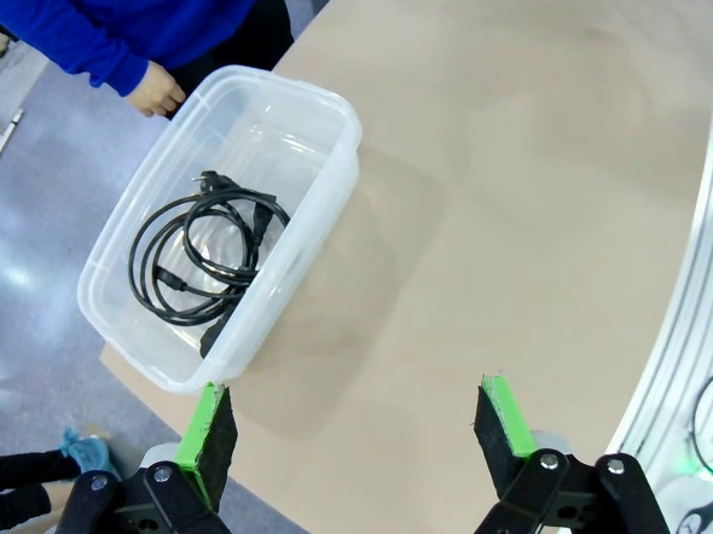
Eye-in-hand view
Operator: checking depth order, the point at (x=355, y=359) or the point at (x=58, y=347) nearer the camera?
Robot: point at (x=355, y=359)
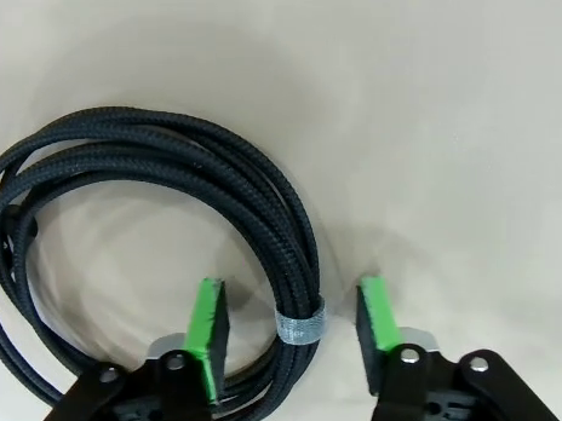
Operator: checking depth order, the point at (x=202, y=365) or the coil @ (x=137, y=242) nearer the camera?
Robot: point at (x=202, y=365)
